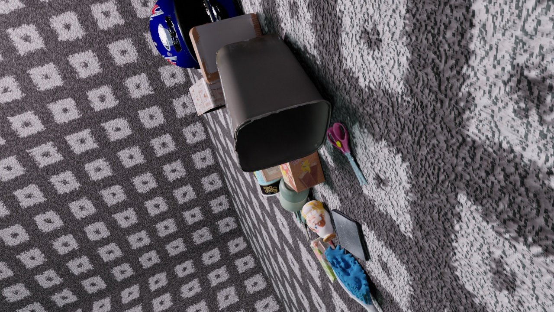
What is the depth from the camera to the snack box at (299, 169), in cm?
97.3
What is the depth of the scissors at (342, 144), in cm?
74.7
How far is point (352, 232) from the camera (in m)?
0.913
